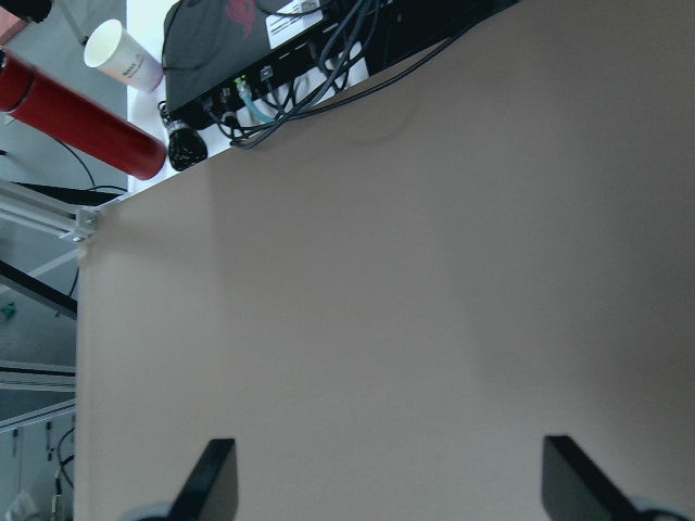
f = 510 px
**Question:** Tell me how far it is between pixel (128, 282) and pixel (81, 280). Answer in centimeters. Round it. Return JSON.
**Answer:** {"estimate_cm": 11}

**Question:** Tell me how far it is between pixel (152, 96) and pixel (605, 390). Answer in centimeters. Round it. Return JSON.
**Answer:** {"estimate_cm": 70}

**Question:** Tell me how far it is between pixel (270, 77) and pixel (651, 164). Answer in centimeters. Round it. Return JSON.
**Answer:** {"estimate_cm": 41}

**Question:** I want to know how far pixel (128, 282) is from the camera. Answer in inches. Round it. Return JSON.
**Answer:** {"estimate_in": 26}

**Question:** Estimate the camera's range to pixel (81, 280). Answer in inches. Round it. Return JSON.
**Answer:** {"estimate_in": 28}

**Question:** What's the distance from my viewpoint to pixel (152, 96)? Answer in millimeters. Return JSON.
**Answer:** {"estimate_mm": 744}

